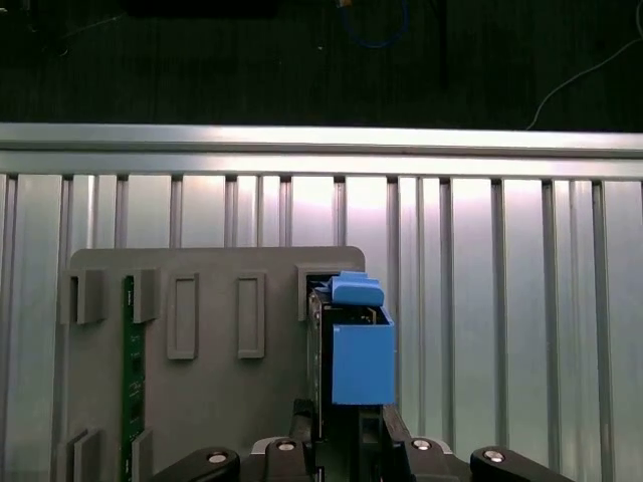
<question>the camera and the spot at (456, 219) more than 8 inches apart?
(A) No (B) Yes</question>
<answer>B</answer>
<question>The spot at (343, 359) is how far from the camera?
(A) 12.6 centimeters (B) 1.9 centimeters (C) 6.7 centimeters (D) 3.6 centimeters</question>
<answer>A</answer>
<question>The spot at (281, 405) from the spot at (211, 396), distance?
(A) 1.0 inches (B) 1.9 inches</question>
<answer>B</answer>
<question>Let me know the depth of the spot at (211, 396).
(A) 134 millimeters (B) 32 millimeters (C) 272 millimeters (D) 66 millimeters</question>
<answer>C</answer>
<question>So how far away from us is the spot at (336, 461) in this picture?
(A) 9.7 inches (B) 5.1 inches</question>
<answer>B</answer>
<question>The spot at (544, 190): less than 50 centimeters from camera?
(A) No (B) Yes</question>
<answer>B</answer>
